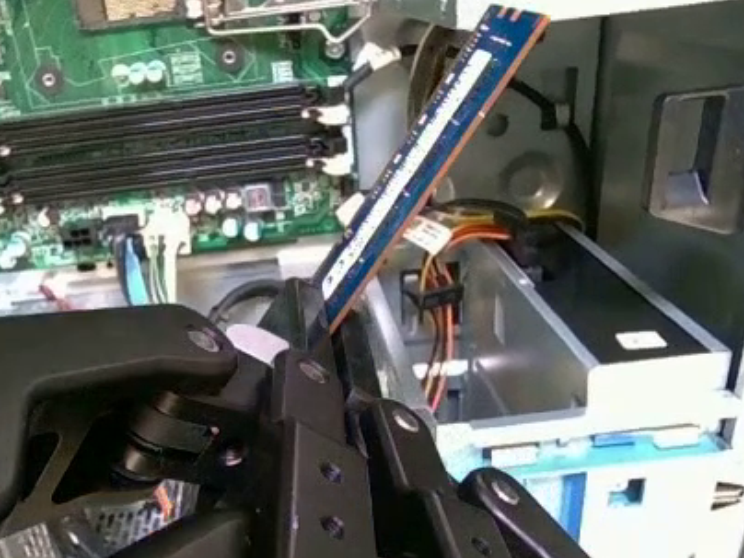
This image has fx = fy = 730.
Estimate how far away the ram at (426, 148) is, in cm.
14.1
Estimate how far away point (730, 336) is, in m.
0.217
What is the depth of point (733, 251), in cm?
21.7
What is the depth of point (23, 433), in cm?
7.6
